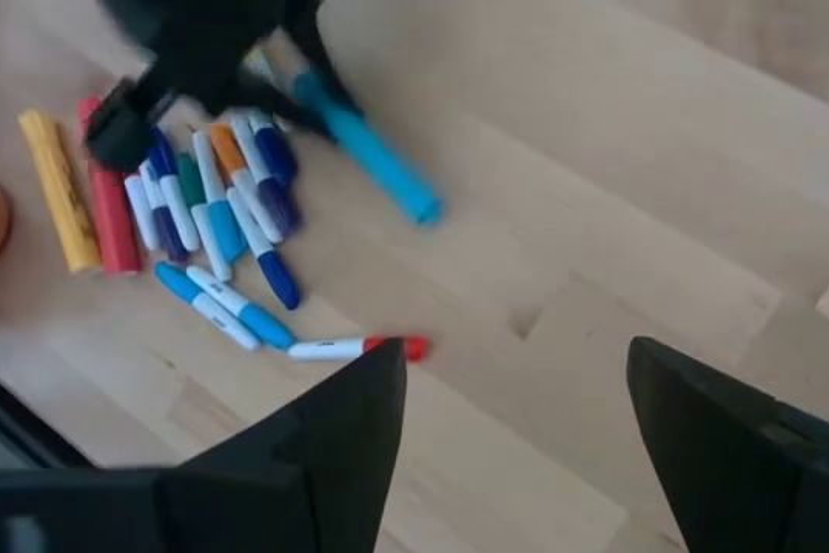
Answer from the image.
Trimming the image from the top edge downward, which of the green-capped marker seen at <193, 191> or the smooth white dry-erase marker seen at <179, 284> stays visible longer?
a: the smooth white dry-erase marker
b: the green-capped marker
a
To bring the smooth white dry-erase marker seen at <179, 284> and the gripper together by moving only the smooth white dry-erase marker seen at <179, 284>, which way should it go in the camera view: right or left?
a: right
b: left
a
Swiping the smooth white dry-erase marker seen at <179, 284> toward the gripper: left or right, from the camera's view?
a: left
b: right
b
